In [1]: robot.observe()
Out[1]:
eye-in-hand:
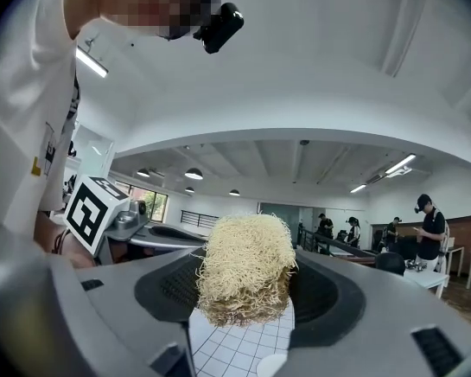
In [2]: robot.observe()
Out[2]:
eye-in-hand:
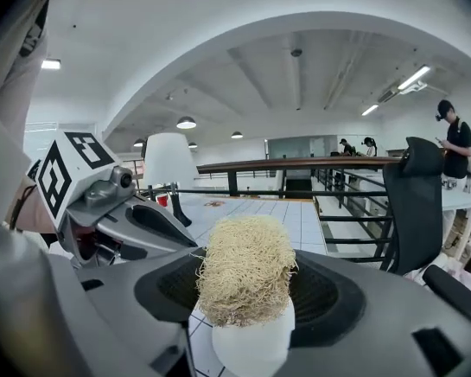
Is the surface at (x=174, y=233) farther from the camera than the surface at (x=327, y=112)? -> No.
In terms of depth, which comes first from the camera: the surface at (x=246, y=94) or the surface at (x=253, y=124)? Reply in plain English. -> The surface at (x=246, y=94).
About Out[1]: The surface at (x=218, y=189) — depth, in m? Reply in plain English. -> 5.26 meters or so.
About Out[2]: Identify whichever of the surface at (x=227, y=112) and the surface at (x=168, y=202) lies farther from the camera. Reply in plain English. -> The surface at (x=227, y=112) is farther.
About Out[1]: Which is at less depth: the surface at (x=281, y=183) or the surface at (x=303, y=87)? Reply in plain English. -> That would be the surface at (x=303, y=87).
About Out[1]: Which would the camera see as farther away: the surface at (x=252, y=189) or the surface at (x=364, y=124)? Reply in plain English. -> The surface at (x=252, y=189) is further away.
